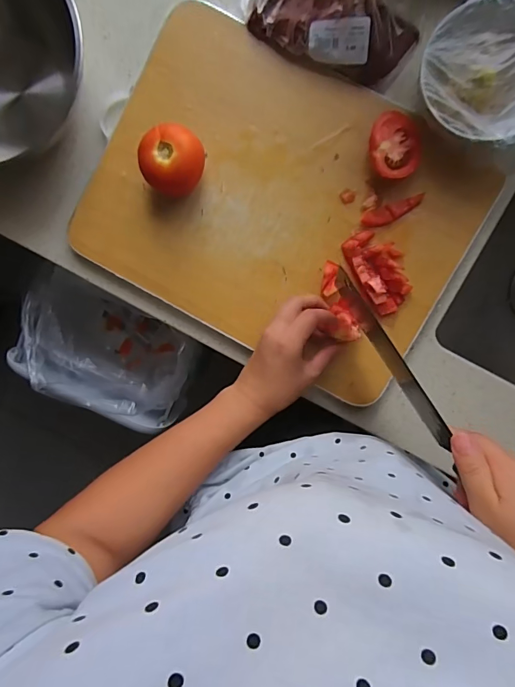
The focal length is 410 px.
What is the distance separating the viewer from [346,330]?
0.427 meters

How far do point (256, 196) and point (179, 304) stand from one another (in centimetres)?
14.6

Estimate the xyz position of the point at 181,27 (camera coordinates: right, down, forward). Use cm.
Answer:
(-8.1, -33.8, 44.1)

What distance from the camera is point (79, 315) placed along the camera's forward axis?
0.641 m

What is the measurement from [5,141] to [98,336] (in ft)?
0.979

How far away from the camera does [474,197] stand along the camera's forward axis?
1.410ft

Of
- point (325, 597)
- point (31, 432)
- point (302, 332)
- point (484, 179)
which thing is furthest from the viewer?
point (31, 432)

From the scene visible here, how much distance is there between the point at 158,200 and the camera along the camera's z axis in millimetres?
459

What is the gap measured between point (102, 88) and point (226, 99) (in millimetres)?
146

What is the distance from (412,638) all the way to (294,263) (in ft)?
1.162

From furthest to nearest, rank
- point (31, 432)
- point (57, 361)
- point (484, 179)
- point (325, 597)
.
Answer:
point (31, 432), point (57, 361), point (484, 179), point (325, 597)

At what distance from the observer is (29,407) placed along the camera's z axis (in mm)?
1487

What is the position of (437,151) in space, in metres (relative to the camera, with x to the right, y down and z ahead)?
(0.187, -0.200, 0.428)

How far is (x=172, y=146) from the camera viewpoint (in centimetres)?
40.2

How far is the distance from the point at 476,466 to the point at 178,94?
0.456 metres

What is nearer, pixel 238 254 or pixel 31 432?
pixel 238 254

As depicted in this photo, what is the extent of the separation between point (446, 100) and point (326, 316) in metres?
0.230

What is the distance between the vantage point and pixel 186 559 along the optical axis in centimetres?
17.9

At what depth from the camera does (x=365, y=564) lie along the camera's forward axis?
17.6 cm

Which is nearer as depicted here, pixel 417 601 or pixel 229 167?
pixel 417 601

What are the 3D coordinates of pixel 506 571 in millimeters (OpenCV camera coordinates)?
(109, 100, 181)

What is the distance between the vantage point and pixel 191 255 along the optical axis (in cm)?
45.8

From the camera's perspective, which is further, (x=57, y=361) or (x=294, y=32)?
(x=57, y=361)
